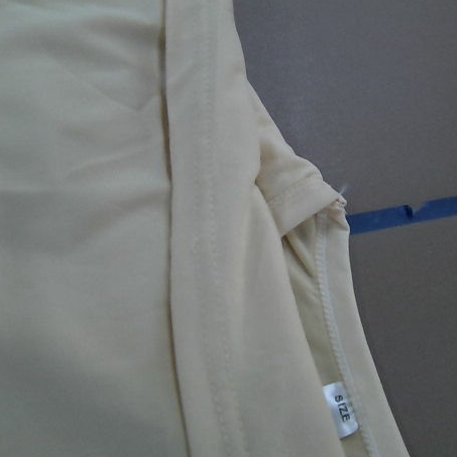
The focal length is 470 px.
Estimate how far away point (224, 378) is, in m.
0.176
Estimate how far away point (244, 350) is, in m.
0.184
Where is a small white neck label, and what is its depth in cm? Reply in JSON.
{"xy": [336, 397], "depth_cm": 18.8}
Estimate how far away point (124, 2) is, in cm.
23.3
